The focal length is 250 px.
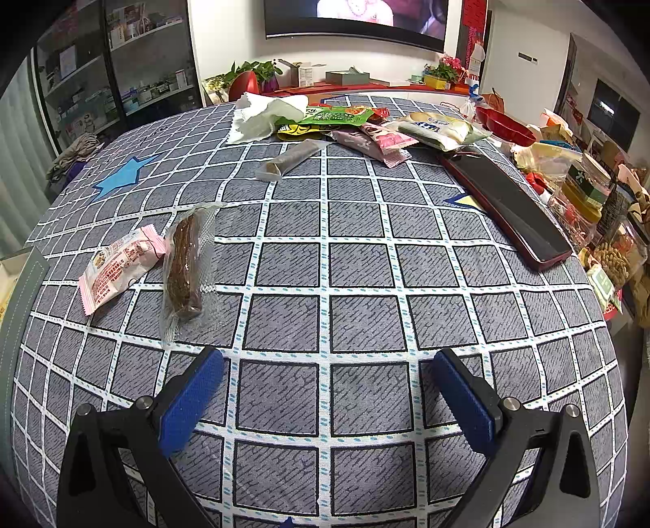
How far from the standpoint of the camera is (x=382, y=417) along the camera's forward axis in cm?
9.6

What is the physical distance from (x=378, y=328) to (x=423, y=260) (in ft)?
0.178

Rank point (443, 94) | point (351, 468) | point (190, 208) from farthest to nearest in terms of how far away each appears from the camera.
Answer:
point (443, 94) → point (190, 208) → point (351, 468)

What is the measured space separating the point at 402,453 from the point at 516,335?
0.093 m

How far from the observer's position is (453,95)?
6.111 ft

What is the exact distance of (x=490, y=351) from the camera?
4.30 inches

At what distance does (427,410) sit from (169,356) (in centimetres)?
13.3

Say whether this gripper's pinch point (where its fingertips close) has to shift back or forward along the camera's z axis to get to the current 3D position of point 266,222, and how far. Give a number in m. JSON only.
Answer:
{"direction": "forward", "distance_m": 0.034}

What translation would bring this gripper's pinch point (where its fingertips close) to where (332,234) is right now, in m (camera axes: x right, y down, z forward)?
(0.003, -0.065, 0.027)

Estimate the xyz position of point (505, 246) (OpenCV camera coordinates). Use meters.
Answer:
(0.134, -0.024, 0.150)

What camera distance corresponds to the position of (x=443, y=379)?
9.3cm

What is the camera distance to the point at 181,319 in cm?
12.2

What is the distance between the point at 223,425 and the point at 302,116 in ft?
0.959

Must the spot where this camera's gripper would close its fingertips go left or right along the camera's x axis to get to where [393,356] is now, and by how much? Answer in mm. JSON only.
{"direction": "right", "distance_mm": 31}

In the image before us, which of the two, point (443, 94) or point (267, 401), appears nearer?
point (267, 401)

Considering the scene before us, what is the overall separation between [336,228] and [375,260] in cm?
3.4

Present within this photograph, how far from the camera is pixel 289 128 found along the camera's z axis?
24.2cm

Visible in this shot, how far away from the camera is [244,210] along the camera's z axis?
17.1 cm

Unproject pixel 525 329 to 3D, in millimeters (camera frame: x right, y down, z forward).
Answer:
(122, 31, 113)

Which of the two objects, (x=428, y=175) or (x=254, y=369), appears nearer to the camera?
(x=254, y=369)

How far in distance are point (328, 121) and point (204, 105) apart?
51.77 inches

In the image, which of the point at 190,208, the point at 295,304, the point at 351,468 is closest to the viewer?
the point at 351,468

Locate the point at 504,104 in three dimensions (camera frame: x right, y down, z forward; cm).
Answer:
(236.3, -231.4, 202.8)

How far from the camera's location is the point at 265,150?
0.757 ft

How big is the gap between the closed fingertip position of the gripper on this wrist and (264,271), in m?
0.055

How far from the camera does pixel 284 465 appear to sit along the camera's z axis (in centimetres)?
8.3
